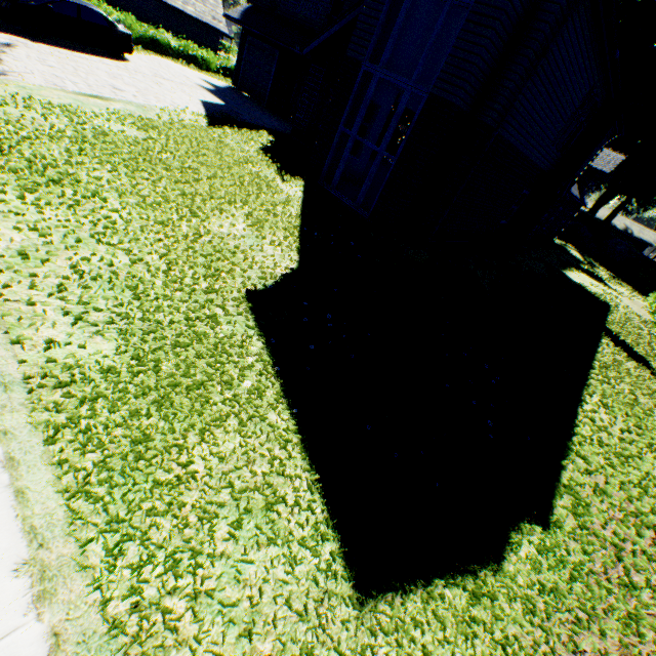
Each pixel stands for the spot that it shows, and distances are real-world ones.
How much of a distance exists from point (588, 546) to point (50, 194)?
1057 centimetres

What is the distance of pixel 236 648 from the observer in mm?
2672

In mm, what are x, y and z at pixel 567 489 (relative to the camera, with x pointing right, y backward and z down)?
(3563, -4883, 2403)

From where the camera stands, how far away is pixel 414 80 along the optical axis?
28.5 ft

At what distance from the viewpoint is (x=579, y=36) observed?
8883mm

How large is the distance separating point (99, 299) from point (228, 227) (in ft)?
11.9

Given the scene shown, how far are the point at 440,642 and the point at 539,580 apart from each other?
1.56 meters

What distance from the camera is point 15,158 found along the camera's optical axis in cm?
686

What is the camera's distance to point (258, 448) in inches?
156

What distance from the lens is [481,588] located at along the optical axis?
12.0ft

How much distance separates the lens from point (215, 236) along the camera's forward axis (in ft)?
23.9

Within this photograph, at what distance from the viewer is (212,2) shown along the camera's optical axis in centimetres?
2977

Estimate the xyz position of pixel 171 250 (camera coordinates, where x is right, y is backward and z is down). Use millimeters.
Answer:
(-3070, -6441, -1520)

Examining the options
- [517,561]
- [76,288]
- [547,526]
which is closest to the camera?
[517,561]

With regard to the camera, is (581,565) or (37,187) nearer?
(581,565)

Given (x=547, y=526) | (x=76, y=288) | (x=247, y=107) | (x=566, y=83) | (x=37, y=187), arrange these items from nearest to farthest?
(x=547, y=526) < (x=76, y=288) < (x=37, y=187) < (x=566, y=83) < (x=247, y=107)

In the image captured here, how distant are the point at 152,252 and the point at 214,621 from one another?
18.5 ft

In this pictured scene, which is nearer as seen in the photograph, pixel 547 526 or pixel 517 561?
pixel 517 561

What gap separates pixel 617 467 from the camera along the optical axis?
5.64 metres

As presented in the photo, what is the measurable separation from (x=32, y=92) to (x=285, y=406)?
1233 centimetres

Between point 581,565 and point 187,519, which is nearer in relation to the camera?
point 187,519

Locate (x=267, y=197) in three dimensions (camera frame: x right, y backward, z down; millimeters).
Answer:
(-1784, -9594, -3823)

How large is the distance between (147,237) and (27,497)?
193 inches
